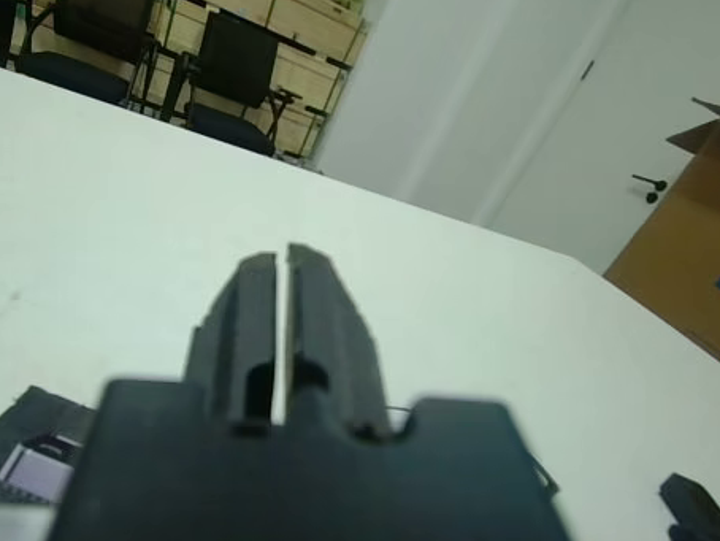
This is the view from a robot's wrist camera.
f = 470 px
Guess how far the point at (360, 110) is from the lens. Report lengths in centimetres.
Roughly 324.4 cm from the viewpoint.
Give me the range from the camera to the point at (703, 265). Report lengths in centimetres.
181.0 cm, roughly.
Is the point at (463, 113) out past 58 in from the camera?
yep
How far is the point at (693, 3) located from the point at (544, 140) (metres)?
Close to 0.921 m.
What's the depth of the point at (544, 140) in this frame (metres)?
About 3.235 m from the camera.
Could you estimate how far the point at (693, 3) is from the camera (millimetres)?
It's about 2580 mm away.
